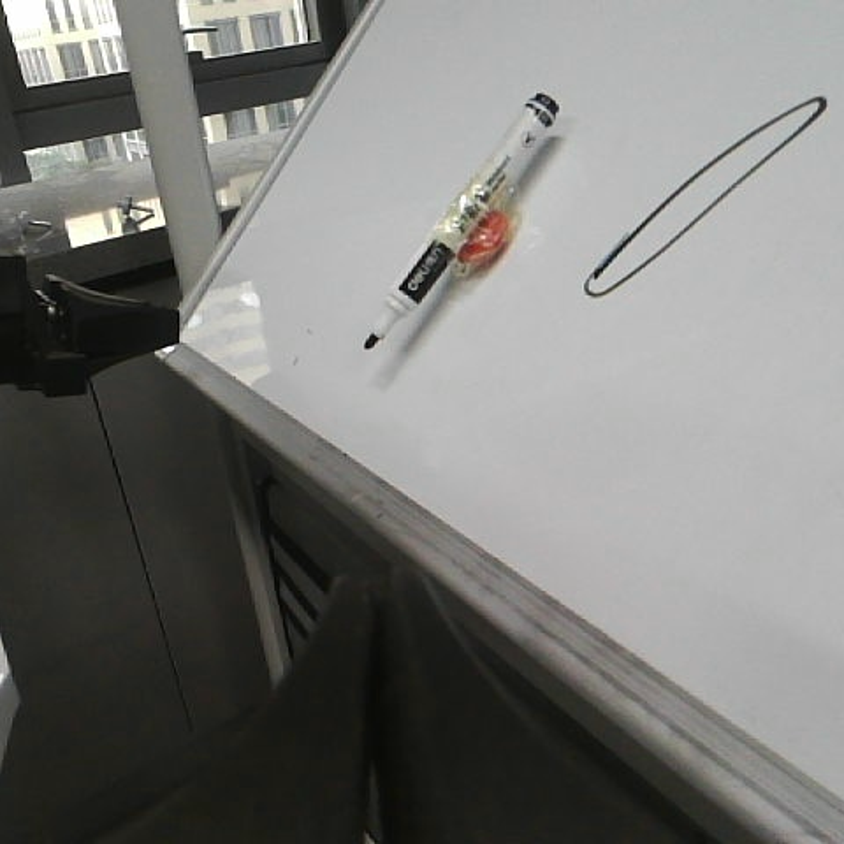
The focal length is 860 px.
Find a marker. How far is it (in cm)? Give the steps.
Position in the image: (510, 159)
Opposite edges: (367, 349), (553, 100)
Size in the image = √((553 - 367)² + (349 - 100)²) = 311 px
True size ≈ 13.9 cm
Distance from the camera = focal length · true size / size in the image = 860 · 13.9 / 311 = 38.4 cm
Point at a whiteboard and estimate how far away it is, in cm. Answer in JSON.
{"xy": [698, 452], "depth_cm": 27.9}
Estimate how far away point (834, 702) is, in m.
0.22
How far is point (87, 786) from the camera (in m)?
1.25
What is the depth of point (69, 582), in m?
1.13
